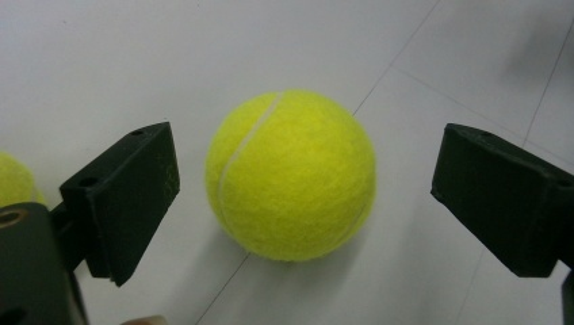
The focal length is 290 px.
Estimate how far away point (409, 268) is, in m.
0.14
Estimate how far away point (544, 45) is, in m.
0.21
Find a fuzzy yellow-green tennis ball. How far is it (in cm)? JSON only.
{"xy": [290, 163], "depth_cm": 8.6}
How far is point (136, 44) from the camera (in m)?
0.18
